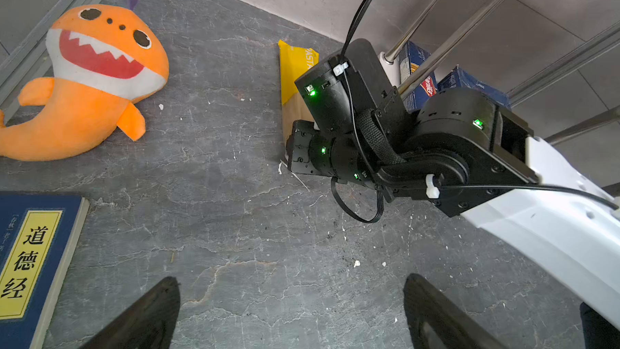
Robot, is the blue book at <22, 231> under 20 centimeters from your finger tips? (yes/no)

no

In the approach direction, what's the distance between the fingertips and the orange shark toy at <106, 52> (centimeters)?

23.2

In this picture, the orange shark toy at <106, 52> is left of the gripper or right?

left

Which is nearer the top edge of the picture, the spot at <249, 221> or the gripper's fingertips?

the spot at <249, 221>

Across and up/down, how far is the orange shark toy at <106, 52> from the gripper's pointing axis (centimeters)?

21.3 left; 7.2 up

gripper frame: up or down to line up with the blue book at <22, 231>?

down

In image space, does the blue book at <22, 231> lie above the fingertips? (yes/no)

yes

